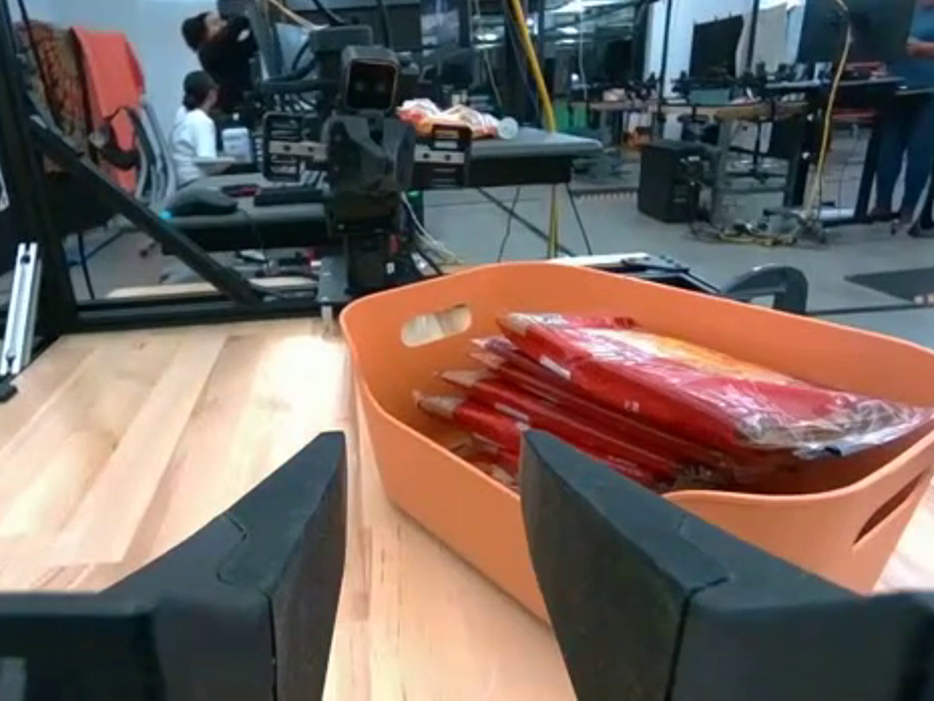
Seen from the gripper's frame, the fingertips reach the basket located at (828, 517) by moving 132 millimeters to the right, 68 millimeters down and 76 millimeters forward.
